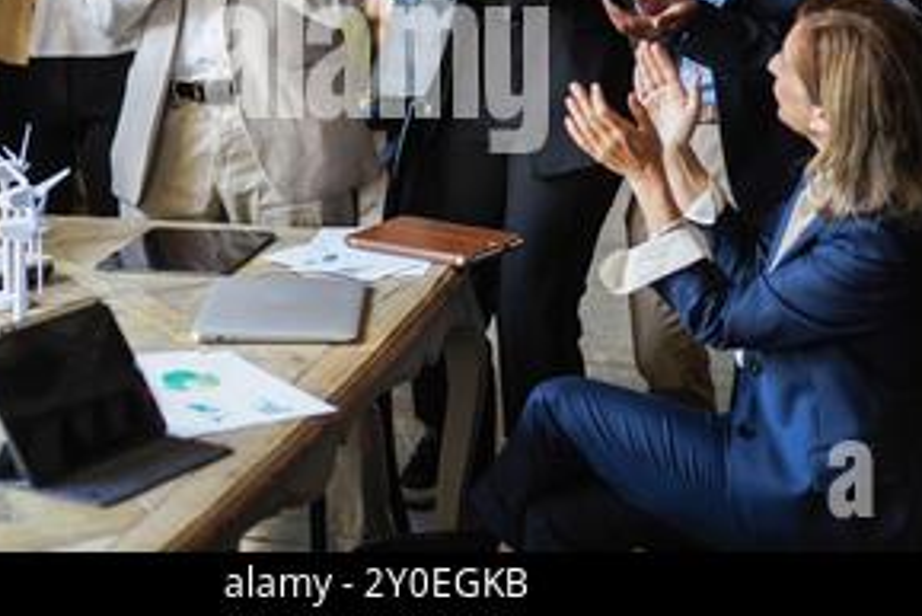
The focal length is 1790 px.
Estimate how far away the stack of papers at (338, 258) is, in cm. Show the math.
Edge pixels: (272, 250), (426, 272)
Actual size across the view ≈ 26.0 cm
Size in pixels = √((426 - 272)² + (272 - 250)²) = 156 px
Depth = focal length · actual size / size in pixels = 1790 · 26.0 / 156 = 298.3 cm
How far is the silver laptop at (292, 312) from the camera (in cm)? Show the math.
Edge pixels: (198, 307), (368, 307)
Actual size across the view ≈ 25.3 cm
Size in pixels = 368 - 198 = 170 px
Depth = focal length · actual size / size in pixels = 1790 · 25.3 / 170 = 266.4 cm
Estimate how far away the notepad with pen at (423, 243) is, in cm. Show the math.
Edge pixels: (356, 230), (506, 253)
Actual size across the view ≈ 26.3 cm
Size in pixels = √((506 - 356)² + (253 - 230)²) = 152 px
Depth = focal length · actual size / size in pixels = 1790 · 26.3 / 152 = 309.7 cm
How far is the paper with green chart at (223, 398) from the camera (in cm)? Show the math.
Edge pixels: (160, 413), (329, 403)
Actual size across the view ≈ 22.1 cm
Size in pixels = √((329 - 160)² + (413 - 403)²) = 169 px
Depth = focal length · actual size / size in pixels = 1790 · 22.1 / 169 = 234.1 cm
